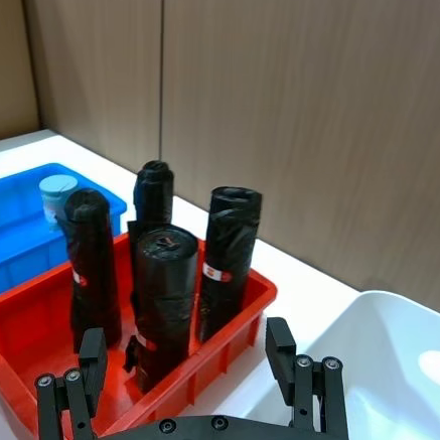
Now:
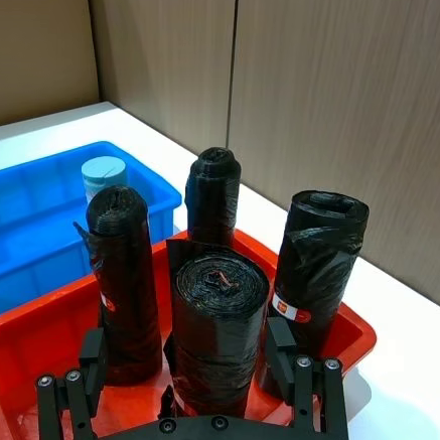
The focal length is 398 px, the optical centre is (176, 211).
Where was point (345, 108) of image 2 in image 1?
[250, 129]
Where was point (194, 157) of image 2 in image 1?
[133, 173]
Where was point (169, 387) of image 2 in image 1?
[132, 336]
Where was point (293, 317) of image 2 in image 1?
[219, 278]
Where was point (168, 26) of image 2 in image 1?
[105, 64]
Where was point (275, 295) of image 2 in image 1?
[205, 264]
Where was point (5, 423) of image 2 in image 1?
[11, 369]
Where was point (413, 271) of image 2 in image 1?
[308, 250]
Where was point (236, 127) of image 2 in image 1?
[167, 147]
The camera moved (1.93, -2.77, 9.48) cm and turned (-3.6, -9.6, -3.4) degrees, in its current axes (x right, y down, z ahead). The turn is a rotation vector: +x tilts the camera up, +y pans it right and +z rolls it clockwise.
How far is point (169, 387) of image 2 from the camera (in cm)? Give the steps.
Match in image 1: (132, 336)
Lens distortion: small
With the camera's turn undone = (132, 336) rotated by (3.6, 9.6, 3.4) degrees = (193, 308)
Shift in y = 308 − 387 = -79 px
Pixels from centre = 308 − 211 = 97 px
Depth = (focal length × move down − pixels from centre × move ahead) / shift = (398 × (-2.77) − 97 × 9.48) / (-79) = (-1102.46 − 919.56) / (-79) = -2022.02 / (-79) = 25.6 cm
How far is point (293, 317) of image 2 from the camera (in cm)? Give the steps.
Match in image 1: (219, 278)
Lens distortion: small
With the camera's turn undone = (219, 278) rotated by (3.6, 9.6, 3.4) degrees = (284, 259)
Shift in y = 259 − 317 = -58 px
Pixels from centre = 259 − 211 = 48 px
Depth = (focal length × move down − pixels from centre × move ahead) / shift = (398 × (-2.77) − 48 × 9.48) / (-58) = (-1102.46 − 455.04) / (-58) = -1557.5 / (-58) = 26.9 cm
